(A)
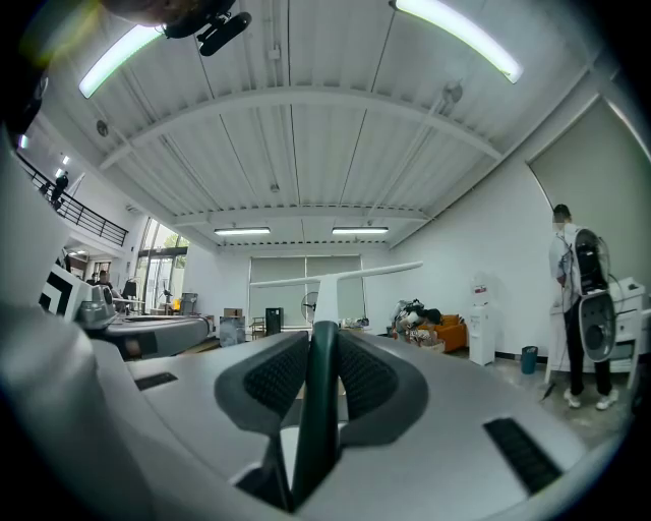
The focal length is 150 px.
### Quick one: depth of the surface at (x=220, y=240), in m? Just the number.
3.86

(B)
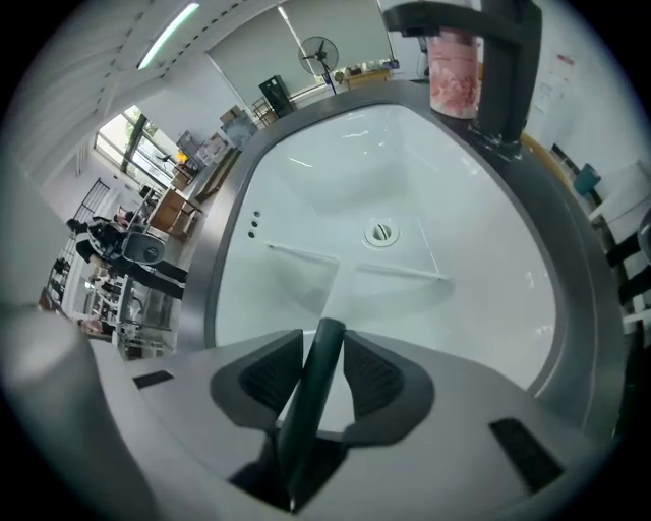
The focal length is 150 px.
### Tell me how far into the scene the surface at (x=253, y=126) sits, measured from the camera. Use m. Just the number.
2.68

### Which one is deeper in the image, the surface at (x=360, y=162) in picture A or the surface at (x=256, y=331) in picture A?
surface at (x=256, y=331) in picture A

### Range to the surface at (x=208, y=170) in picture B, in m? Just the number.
2.77

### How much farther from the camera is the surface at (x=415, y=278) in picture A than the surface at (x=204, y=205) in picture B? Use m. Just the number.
1.05

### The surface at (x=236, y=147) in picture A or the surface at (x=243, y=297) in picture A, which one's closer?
surface at (x=236, y=147) in picture A

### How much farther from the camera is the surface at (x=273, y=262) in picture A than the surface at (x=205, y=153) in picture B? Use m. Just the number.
1.74

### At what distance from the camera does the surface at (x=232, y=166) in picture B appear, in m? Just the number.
2.68

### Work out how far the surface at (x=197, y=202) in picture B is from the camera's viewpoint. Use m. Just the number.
2.46

